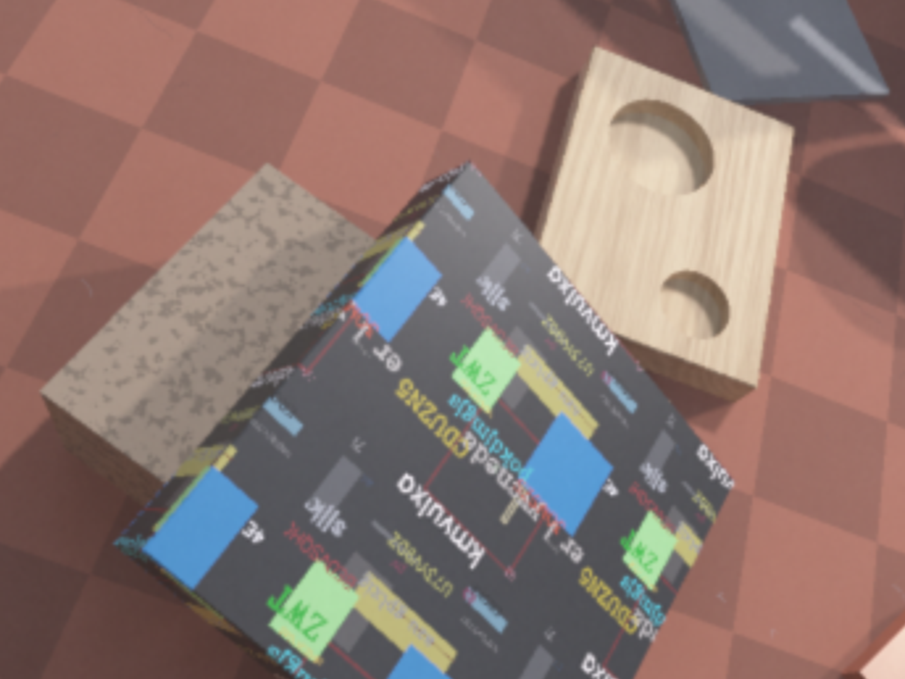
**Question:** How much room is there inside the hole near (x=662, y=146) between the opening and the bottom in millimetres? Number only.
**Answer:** 9

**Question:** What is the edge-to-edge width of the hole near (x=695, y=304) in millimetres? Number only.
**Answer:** 30

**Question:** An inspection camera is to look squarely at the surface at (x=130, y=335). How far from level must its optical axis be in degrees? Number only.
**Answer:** 90

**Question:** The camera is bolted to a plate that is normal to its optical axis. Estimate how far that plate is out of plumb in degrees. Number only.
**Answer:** 61

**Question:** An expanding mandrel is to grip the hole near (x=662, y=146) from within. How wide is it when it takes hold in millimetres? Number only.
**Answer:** 47

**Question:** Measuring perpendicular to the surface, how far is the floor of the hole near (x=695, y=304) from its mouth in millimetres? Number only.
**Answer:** 7

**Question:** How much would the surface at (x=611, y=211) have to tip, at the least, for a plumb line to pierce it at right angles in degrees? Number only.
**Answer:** 0

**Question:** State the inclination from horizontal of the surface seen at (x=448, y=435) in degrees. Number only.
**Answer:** 24

